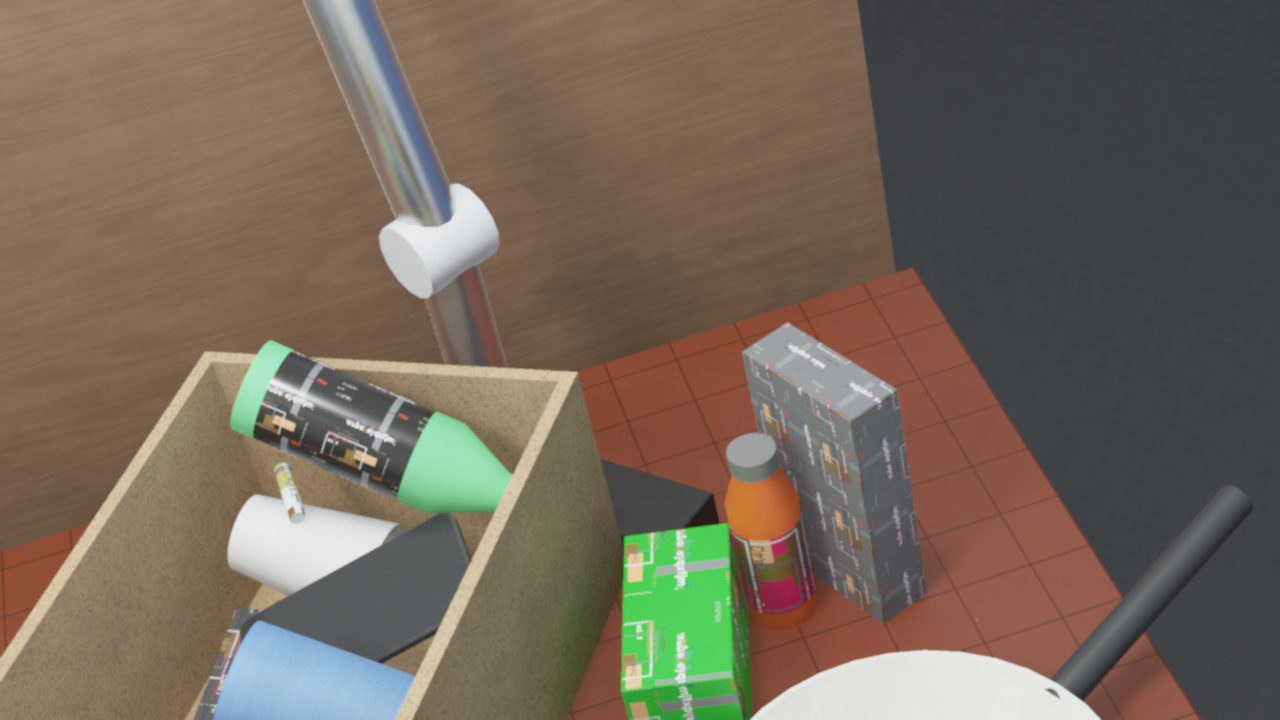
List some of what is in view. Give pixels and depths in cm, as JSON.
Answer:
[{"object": "battery", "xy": [289, 493], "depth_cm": 138.9}, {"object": "bottle", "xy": [768, 536], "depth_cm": 134.2}]

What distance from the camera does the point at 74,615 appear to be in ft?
4.27

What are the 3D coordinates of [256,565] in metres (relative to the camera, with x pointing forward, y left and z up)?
(1.388, 0.240, -0.129)

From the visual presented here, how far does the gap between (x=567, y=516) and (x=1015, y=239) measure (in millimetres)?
1766

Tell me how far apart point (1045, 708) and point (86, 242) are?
29.61 inches

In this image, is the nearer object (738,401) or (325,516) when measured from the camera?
(325,516)

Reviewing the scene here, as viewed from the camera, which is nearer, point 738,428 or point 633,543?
point 633,543

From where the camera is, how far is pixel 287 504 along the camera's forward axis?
54.50 inches

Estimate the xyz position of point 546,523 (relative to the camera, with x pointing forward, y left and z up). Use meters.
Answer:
(1.319, 0.056, -0.097)

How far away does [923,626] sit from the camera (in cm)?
137.4

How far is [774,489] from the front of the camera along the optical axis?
52.41 inches

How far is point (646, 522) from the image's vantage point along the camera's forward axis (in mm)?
1445

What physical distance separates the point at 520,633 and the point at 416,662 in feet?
0.52

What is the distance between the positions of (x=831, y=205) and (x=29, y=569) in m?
0.66

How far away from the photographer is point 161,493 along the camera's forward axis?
1.38 m

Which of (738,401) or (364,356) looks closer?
(738,401)

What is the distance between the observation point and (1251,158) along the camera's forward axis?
3050mm

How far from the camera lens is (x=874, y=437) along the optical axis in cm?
129.5
